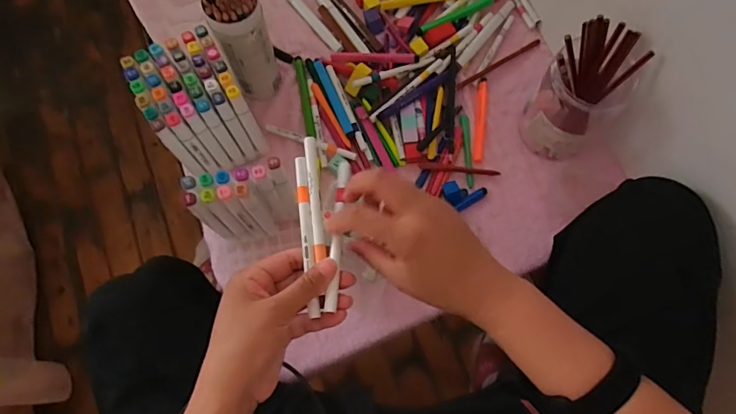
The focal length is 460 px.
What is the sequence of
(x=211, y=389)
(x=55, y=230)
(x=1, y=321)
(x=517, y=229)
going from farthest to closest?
(x=55, y=230) > (x=1, y=321) > (x=517, y=229) > (x=211, y=389)

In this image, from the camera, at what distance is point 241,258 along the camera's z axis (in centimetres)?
62.0

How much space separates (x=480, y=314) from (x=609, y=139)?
0.423 m

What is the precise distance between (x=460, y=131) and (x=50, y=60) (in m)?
1.299

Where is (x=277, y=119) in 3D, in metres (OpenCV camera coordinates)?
(-0.129, -0.124, 0.666)

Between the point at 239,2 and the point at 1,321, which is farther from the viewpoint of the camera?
the point at 1,321

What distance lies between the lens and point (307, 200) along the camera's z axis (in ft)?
1.311

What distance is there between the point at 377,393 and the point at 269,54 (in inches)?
31.88

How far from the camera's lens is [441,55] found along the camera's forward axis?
2.268 feet

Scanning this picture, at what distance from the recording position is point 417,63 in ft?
2.221

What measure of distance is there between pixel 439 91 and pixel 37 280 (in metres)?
1.077

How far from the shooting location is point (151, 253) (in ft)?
3.844

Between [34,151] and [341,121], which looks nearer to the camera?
[341,121]

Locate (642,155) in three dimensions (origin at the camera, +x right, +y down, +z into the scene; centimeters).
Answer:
(35.3, -6.6, 58.6)

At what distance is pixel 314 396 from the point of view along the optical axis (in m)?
0.522

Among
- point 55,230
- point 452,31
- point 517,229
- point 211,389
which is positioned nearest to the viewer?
point 211,389

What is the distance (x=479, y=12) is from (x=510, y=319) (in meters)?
0.550

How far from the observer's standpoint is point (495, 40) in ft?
2.335

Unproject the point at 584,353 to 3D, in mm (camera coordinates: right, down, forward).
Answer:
(161, 109, 339)

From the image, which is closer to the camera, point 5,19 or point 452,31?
point 452,31

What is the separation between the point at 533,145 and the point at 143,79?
1.675 ft

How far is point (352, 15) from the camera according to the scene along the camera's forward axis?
720mm

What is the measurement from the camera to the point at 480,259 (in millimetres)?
354
